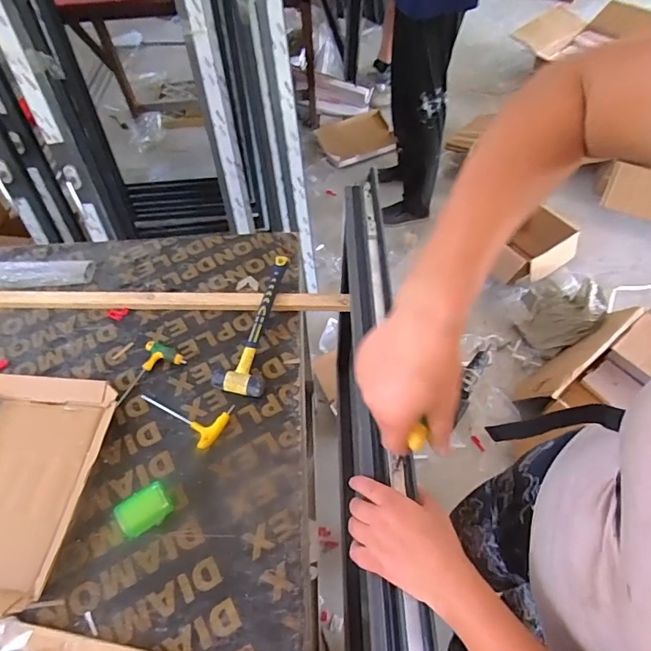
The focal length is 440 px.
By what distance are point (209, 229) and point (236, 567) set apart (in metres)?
1.814

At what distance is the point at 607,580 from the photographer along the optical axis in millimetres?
343

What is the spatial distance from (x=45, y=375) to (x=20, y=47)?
0.985m

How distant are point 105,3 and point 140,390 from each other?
209.3 cm

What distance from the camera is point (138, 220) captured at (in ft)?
7.076

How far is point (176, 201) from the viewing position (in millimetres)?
2317

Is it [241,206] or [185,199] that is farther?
[185,199]

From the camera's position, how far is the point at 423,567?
0.438 meters

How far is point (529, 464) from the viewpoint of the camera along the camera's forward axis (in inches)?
23.76

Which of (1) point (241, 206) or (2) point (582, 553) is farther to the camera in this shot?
(1) point (241, 206)

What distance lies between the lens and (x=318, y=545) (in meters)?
1.293

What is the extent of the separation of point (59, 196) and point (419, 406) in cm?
176.1

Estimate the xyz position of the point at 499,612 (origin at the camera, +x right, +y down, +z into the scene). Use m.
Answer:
(0.151, 0.251, 0.385)

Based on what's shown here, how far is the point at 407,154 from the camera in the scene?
6.372 ft

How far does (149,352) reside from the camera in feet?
2.348

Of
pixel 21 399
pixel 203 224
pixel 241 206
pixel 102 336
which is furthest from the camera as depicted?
pixel 203 224

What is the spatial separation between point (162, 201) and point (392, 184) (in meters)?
1.200

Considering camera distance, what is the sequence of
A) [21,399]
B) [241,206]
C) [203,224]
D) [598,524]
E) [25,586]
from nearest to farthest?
[598,524] → [25,586] → [21,399] → [241,206] → [203,224]

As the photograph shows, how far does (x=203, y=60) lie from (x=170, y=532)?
1.335 meters

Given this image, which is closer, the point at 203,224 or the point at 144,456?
the point at 144,456

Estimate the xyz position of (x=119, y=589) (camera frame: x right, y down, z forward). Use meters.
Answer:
(-0.251, 0.321, 0.520)

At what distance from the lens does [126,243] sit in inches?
34.44

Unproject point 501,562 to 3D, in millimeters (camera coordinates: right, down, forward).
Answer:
(258, 349, 652)
